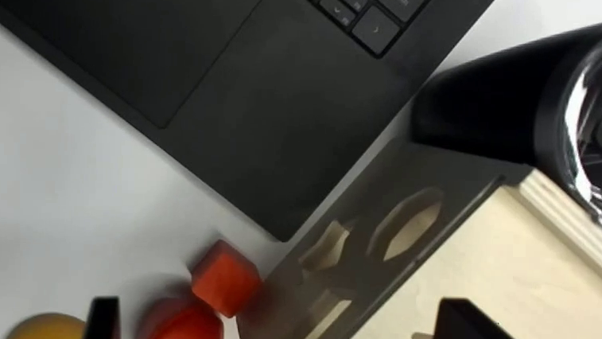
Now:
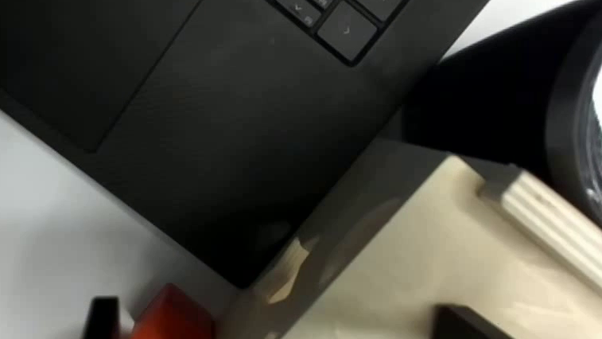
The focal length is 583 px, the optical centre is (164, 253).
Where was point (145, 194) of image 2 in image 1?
[206, 163]
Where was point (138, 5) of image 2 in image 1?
[207, 6]
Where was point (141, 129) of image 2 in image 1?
[206, 108]
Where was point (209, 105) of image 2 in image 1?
[262, 89]
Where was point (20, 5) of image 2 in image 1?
[107, 4]
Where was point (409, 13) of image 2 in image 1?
[425, 16]
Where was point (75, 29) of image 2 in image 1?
[154, 25]
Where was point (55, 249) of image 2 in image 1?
[126, 211]
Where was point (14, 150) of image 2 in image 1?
[95, 126]
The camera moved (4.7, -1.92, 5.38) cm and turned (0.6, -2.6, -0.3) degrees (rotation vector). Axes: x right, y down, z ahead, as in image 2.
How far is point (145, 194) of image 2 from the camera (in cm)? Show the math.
In image 1: (206, 163)
Lens distortion: small
With the camera's turn undone = (206, 163) rotated by (-0.6, 2.6, 0.3) degrees = (233, 169)
Shift in x = 233 - 145 = 88 px
Pixels from centre = 233 - 164 = 69 px
Depth = (focal length * move right - pixels from centre * move ahead) / shift = (583 * 4.7 - 69 * 5.38) / 88 = (2740.1 - 371.22) / 88 = 2368.88 / 88 = 26.9 cm
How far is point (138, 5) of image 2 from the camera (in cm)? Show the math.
In image 1: (207, 6)
Lens distortion: small
With the camera's turn undone = (207, 6) rotated by (-0.6, 2.6, 0.3) degrees = (235, 12)
Shift in x = 235 - 138 = 97 px
Pixels from centre = 235 - 164 = 71 px
Depth = (focal length * move right - pixels from centre * move ahead) / shift = (583 * 4.7 - 71 * 5.38) / 97 = (2740.1 - 381.98) / 97 = 2358.12 / 97 = 24.3 cm
